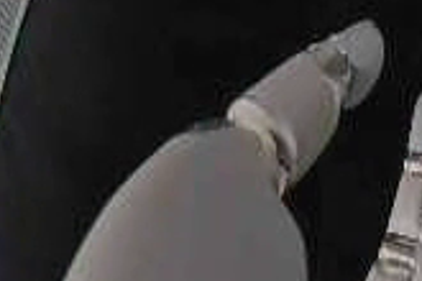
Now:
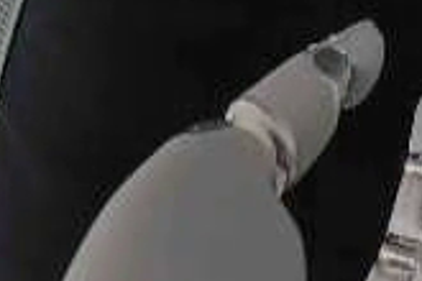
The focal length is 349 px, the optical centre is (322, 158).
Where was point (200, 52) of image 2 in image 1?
[205, 60]
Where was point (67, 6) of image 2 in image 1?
[72, 6]
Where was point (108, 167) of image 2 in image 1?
[111, 170]
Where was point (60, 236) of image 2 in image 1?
[60, 236]
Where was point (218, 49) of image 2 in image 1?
[223, 59]
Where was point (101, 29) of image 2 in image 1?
[105, 32]
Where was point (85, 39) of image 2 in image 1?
[90, 41]
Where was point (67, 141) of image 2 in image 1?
[70, 142]
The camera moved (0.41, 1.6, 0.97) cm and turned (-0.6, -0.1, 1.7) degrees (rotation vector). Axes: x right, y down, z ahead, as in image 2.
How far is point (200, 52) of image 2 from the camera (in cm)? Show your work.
Same point in image 1: (205, 60)
Lens distortion: too large to triangulate
Depth by eye ~ 84.4 cm
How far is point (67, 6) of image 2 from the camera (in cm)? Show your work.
Same point in image 1: (72, 6)
Lens distortion: too large to triangulate
Depth by eye ~ 106.0 cm
